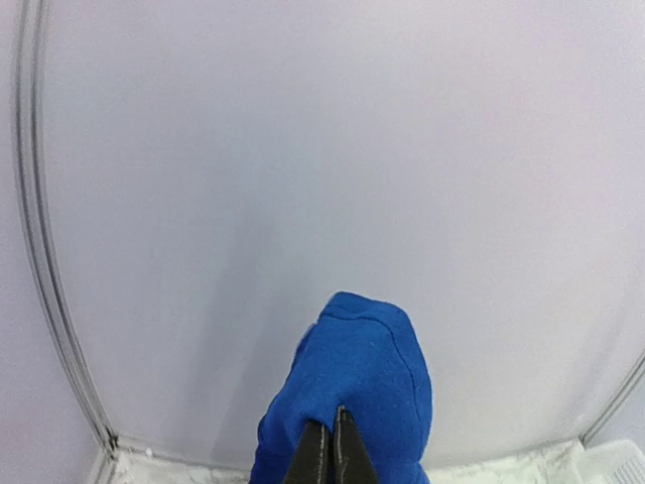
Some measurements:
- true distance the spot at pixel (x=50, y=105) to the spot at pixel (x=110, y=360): 38.6cm.
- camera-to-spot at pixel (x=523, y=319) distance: 45.8cm.
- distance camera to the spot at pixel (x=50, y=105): 29.1cm.
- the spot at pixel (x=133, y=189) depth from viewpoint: 34.6cm.
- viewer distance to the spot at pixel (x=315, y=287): 41.1cm.
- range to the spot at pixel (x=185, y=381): 46.8cm.
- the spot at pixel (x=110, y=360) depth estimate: 44.8cm.
